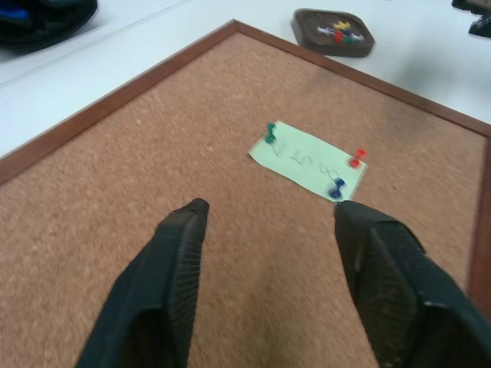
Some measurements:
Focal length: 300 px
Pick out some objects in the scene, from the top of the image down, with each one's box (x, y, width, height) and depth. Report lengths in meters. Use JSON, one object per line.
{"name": "black plastic object", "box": [0, 0, 97, 52], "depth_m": 0.277}
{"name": "dark brown tray", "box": [292, 8, 83, 50], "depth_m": 0.356}
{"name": "yellow push pin", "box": [333, 21, 18, 9], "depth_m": 0.355}
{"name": "cork board", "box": [0, 22, 489, 345], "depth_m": 0.159}
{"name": "red push pin", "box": [333, 30, 11, 13], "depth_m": 0.340}
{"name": "green paper note", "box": [249, 121, 118, 81], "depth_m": 0.222}
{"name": "green push pin", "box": [265, 123, 11, 21], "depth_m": 0.227}
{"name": "red push pin", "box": [348, 149, 18, 19], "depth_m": 0.223}
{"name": "blue push pin", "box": [328, 178, 17, 21], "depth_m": 0.201}

